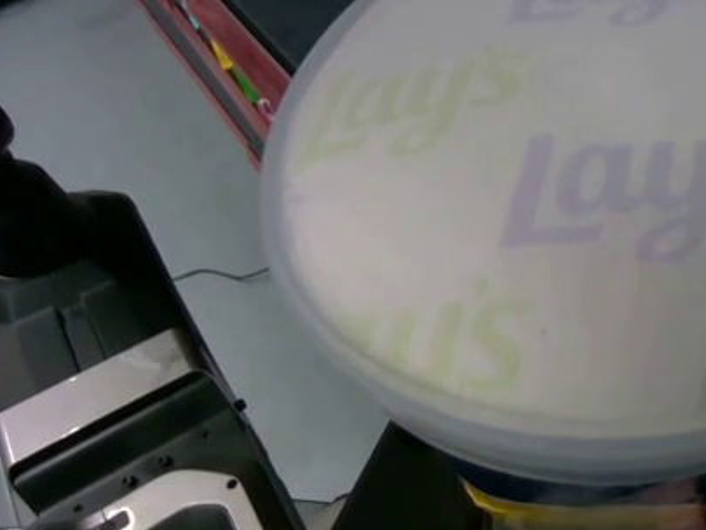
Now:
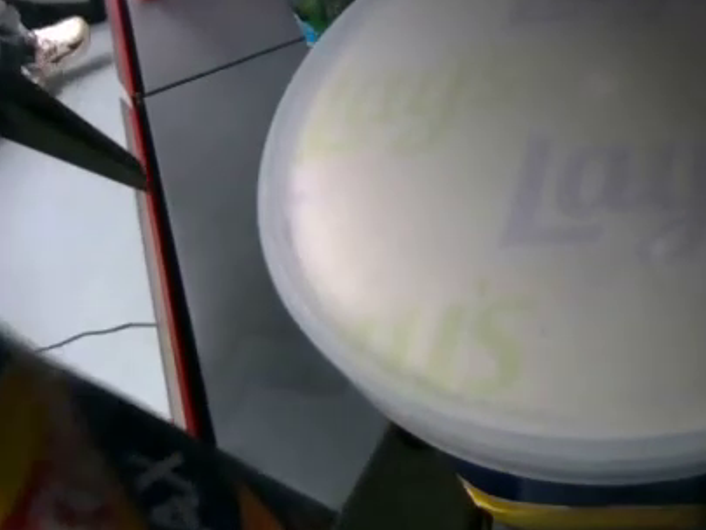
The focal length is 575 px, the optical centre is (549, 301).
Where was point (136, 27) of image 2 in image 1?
out of view
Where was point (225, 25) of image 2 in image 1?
out of view
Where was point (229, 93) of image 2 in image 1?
out of view
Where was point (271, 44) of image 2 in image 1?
out of view
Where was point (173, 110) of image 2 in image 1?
out of view
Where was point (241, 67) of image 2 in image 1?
out of view
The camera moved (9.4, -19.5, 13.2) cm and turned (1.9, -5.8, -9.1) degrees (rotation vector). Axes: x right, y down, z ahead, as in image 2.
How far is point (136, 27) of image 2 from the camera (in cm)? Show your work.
Match in image 1: out of view, so can't triangulate
Depth ≈ 51.2 cm
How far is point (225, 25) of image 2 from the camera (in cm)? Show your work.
Match in image 1: out of view, so can't triangulate
Depth ≈ 49.4 cm
